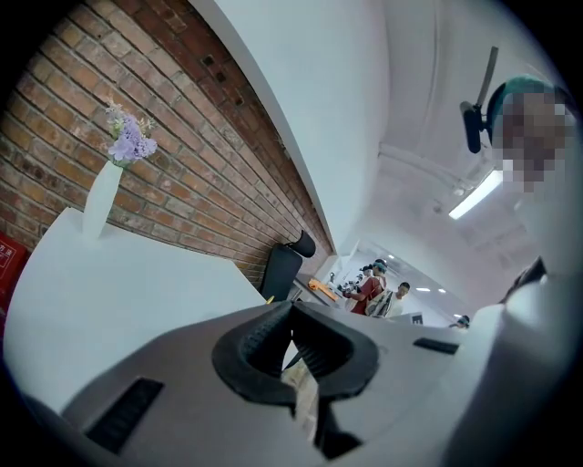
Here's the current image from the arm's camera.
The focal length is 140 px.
Question: farther from camera: the surface at (x=335, y=191) or the surface at (x=231, y=213)?
(A) the surface at (x=231, y=213)
(B) the surface at (x=335, y=191)
Answer: B

Question: farther from camera: the surface at (x=174, y=286) or the surface at (x=207, y=283)?
(A) the surface at (x=174, y=286)
(B) the surface at (x=207, y=283)
Answer: B

Question: farther from camera: the surface at (x=250, y=214) or the surface at (x=241, y=109)?
(A) the surface at (x=250, y=214)
(B) the surface at (x=241, y=109)
Answer: A

Question: what depth is the surface at (x=230, y=149) at
(A) 506 mm
(B) 188 mm
(C) 308 mm
Answer: A

Question: how far is it the surface at (x=231, y=213) to the surface at (x=174, y=286)
(A) 441 mm
(B) 251 mm
(C) 774 mm
(D) 143 mm
Answer: A

Question: How far is it from the surface at (x=241, y=109) over to the surface at (x=230, y=149)?
(A) 173 mm
(B) 294 mm
Answer: A

Question: Distance, the surface at (x=335, y=191) to the surface at (x=250, y=214)?
(A) 799 mm
(B) 1404 mm
(C) 455 mm
Answer: A

